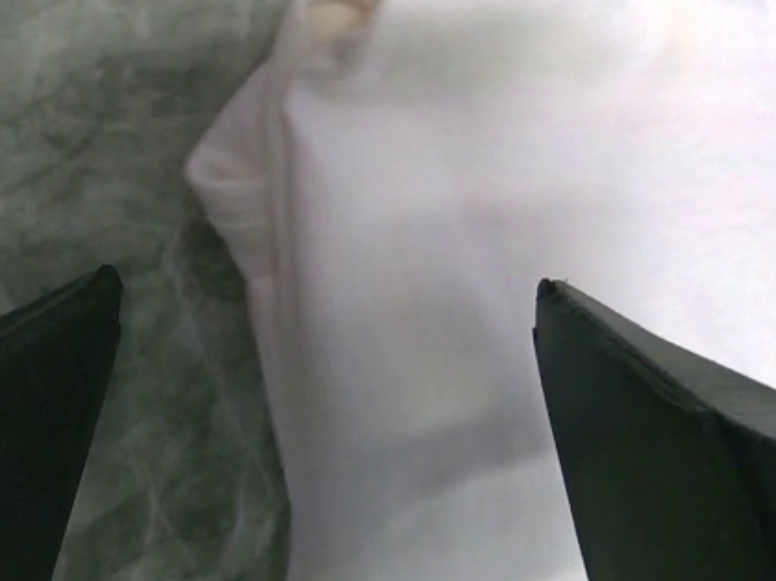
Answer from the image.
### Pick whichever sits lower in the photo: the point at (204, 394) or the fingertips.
the point at (204, 394)

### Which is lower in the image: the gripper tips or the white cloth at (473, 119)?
the gripper tips

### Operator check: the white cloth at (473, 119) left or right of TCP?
right

